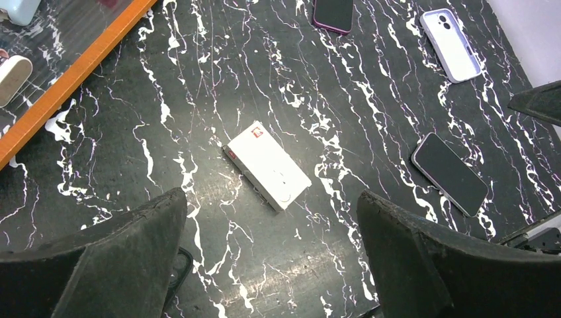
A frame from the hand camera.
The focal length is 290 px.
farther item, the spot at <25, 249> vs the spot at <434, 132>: The spot at <434, 132>.
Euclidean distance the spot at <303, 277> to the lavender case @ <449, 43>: 21 in.
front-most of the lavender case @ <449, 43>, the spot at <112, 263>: The spot at <112, 263>.
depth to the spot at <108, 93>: 15 in.
